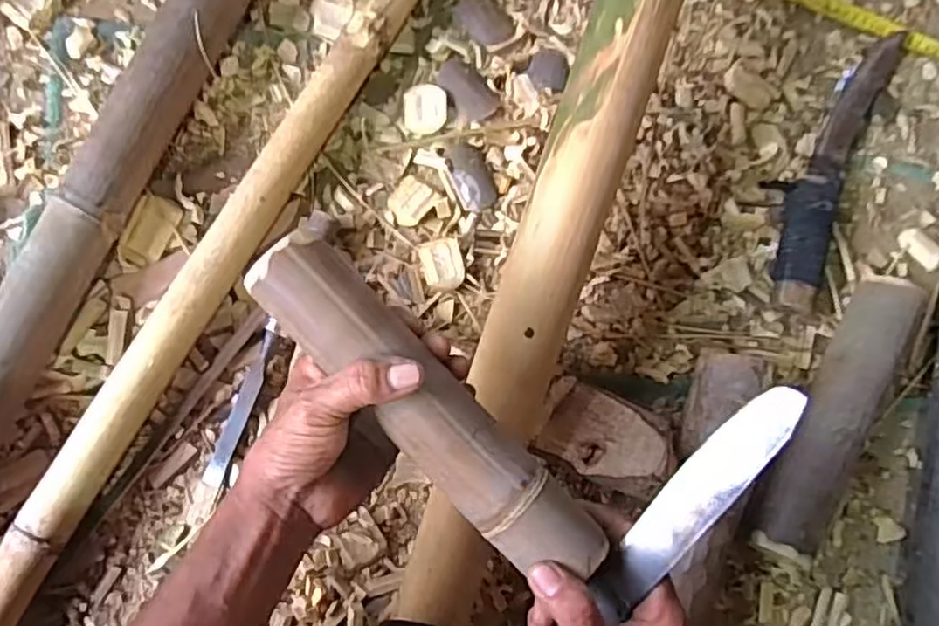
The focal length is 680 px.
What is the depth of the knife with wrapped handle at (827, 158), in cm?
63.8
